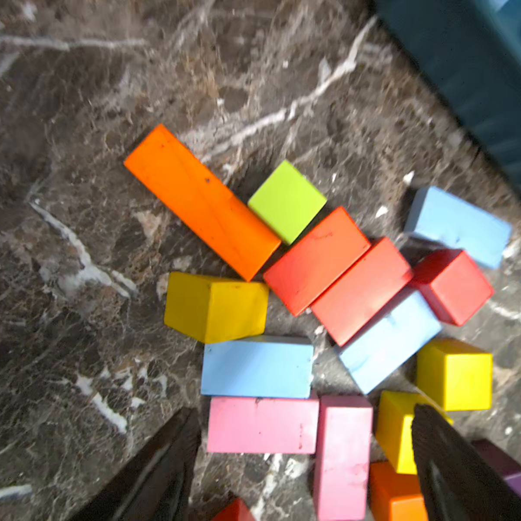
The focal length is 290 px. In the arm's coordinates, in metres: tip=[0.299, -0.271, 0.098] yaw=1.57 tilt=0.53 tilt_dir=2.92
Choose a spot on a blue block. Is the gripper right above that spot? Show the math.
Blue block: at (256, 367)
Where the gripper would land: (285, 356)
Offset right in the picture ≈ -0.015 m
Offset up in the picture ≈ -0.005 m
Picture right, in the arm's axes = (cos(yaw), sin(yaw)) = (cos(1.57), sin(1.57)) = (0.001, 1.000)
Picture up, in the arm's axes = (-sin(yaw), cos(yaw)) = (-1.000, 0.001)
Move = offset right × picture right + offset up × picture up = -0.015 × (0.001, 1.000) + (-0.005) × (-1.000, 0.001) = (0.005, -0.015) m
New position = tip + move = (0.299, -0.271) + (0.005, -0.015) = (0.304, -0.286) m
Distance to move = √(0.005² + (-0.015)²) = 0.016 m
Lined up (within 0.02 m)? 0.016 < 0.02, so yes
